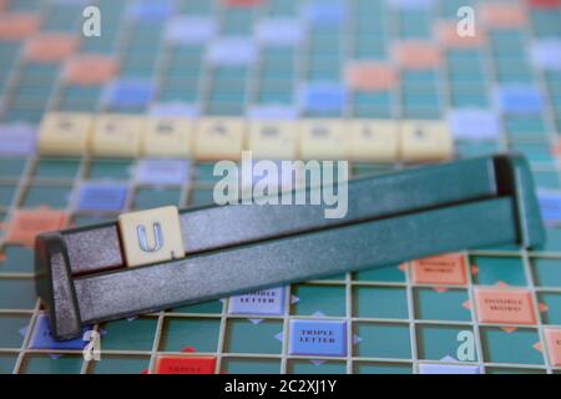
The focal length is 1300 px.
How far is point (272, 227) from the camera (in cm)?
43.1
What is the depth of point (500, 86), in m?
0.52
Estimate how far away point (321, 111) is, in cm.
51.1
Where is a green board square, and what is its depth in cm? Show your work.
Location: (511, 346)
Endpoints: (481, 342), (542, 354)
Apparent size = √((542 − 481)² + (354 − 342)²) = 62 px
Physical size ≈ 2.0 cm
Distance = focal length × physical size / apparent size = 1300 × 2.0 / 62 = 41.9 cm
